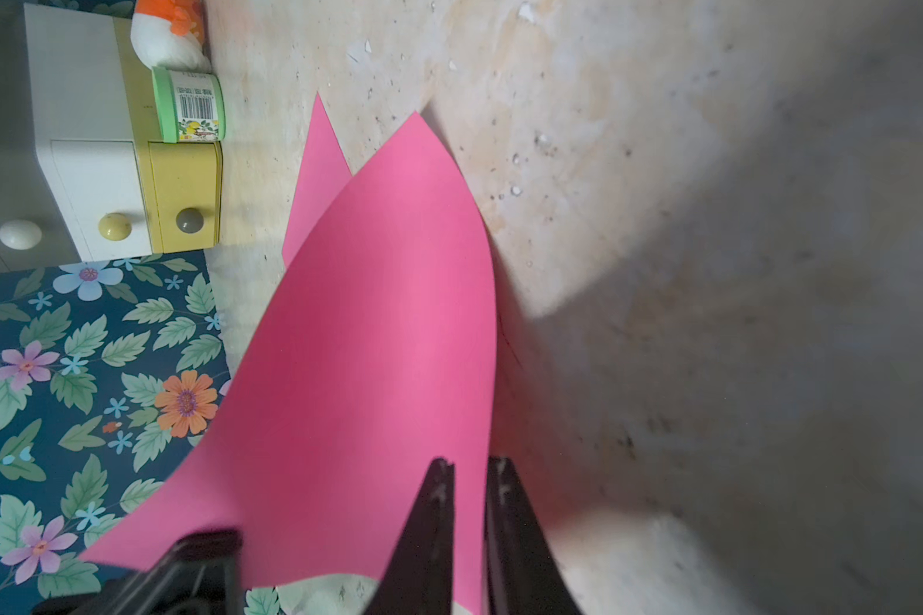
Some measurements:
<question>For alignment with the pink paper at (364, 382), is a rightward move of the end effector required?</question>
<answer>No.</answer>
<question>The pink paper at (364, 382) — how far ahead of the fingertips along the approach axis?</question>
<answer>0.038 meters.</answer>
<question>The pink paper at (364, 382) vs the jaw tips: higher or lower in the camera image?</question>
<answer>Higher.</answer>
